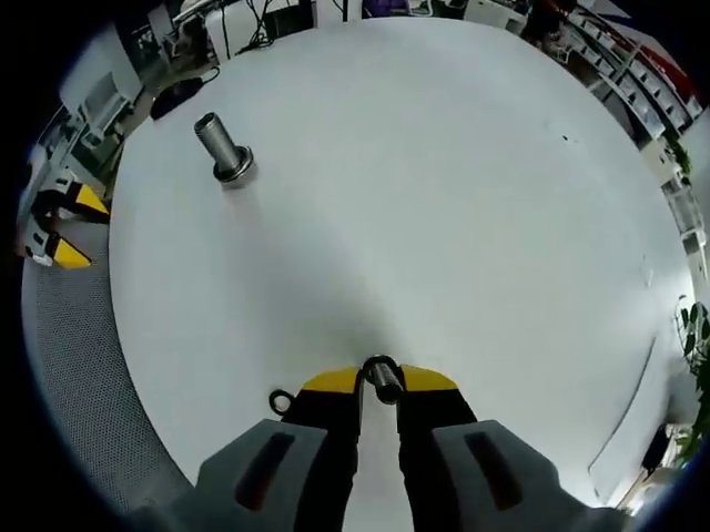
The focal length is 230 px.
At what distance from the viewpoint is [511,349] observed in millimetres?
135

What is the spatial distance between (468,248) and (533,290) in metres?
0.064

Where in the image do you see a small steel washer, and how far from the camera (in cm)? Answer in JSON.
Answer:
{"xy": [273, 400], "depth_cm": 12.3}

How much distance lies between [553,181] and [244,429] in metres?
0.351

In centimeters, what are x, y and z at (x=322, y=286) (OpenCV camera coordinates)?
(-2.9, 1.4, 14.5)

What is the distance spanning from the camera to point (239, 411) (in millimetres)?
119

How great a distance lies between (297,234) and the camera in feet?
0.506

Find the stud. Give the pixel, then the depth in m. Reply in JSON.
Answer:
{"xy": [222, 149], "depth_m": 0.129}

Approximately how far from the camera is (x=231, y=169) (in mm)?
149

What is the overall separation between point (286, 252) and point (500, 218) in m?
0.162

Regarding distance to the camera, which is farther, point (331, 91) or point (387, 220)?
point (331, 91)

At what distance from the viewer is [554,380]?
0.415 ft

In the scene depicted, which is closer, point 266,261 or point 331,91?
point 266,261

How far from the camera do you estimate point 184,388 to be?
12.0cm

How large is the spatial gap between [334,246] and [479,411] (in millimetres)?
151

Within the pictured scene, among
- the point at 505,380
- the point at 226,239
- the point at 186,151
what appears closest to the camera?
the point at 505,380

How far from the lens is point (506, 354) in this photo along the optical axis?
0.134 metres

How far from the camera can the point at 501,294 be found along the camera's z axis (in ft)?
0.477

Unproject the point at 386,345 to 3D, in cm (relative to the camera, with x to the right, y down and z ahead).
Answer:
(1.1, 4.9, 13.6)
